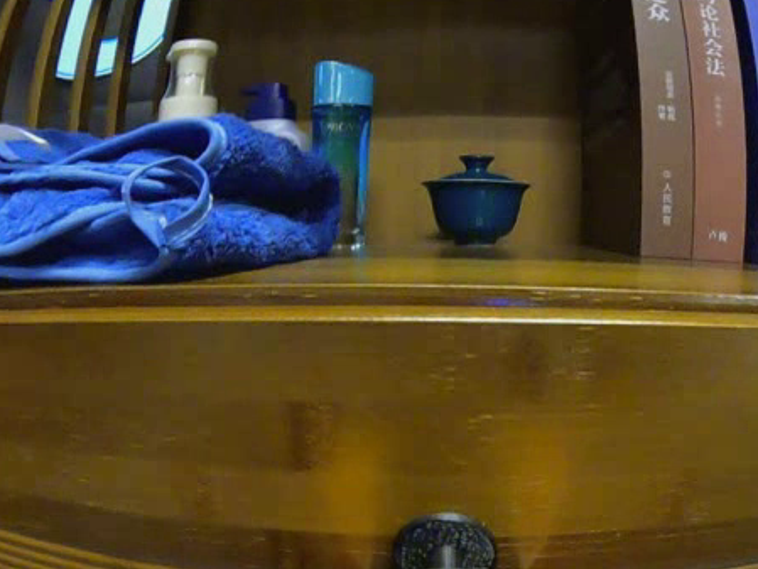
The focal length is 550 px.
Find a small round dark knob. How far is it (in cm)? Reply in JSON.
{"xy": [444, 546], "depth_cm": 13.0}
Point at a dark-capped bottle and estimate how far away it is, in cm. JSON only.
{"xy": [274, 107], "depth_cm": 33.7}
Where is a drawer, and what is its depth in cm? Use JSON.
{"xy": [441, 441], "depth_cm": 13.3}
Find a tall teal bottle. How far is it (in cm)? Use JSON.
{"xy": [343, 146], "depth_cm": 32.0}
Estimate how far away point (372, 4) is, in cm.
40.4
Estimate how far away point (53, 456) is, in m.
0.131
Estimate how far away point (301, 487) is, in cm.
13.5
